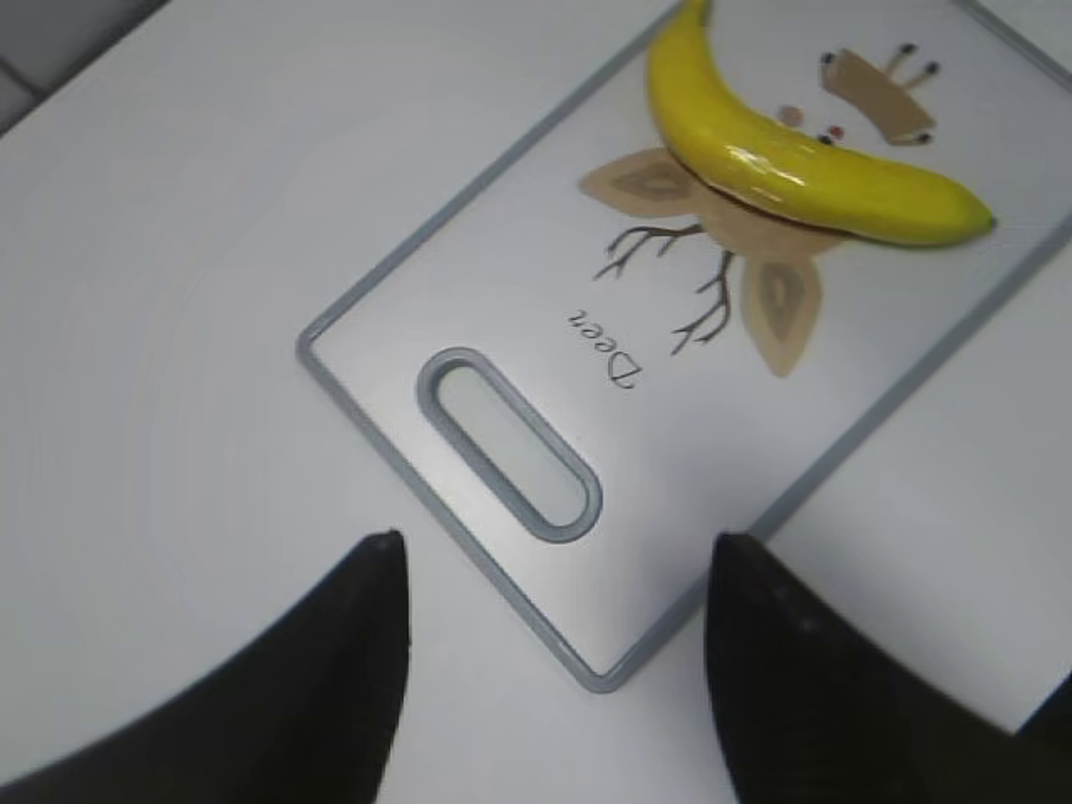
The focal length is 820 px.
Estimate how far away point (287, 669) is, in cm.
8.2
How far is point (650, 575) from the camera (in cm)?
37.0
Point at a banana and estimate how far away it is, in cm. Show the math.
Pixel: (801, 180)
Endpoints: (648, 48), (918, 245)
Apparent span = √((918 − 648)² + (245 − 48)²) = 334 px
Real span ≈ 15.5 cm
Distance from the camera = focal length × real span ÷ apparent span = 820 × 15.5 ÷ 334 = 38.1 cm
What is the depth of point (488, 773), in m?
0.366
